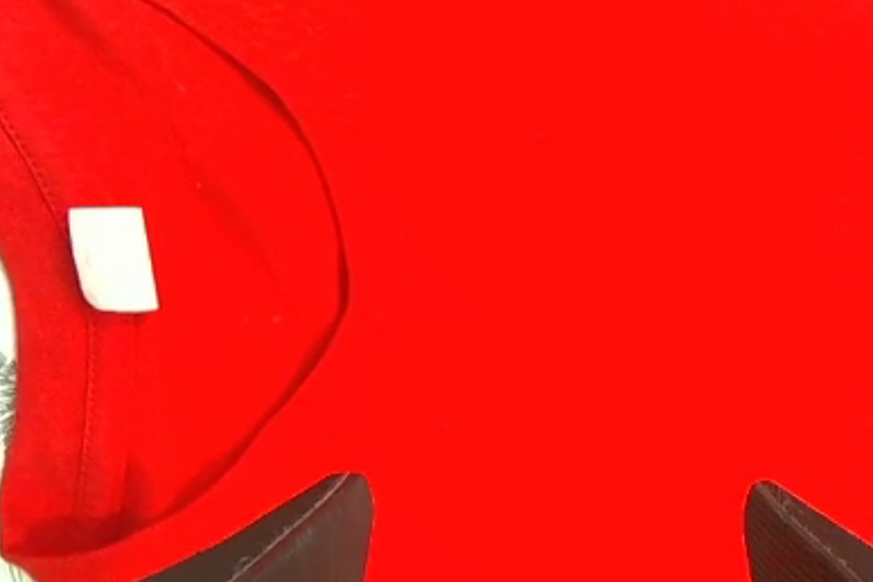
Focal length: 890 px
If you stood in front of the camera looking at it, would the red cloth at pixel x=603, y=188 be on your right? No
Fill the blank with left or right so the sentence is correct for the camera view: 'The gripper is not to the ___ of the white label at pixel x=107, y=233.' Left
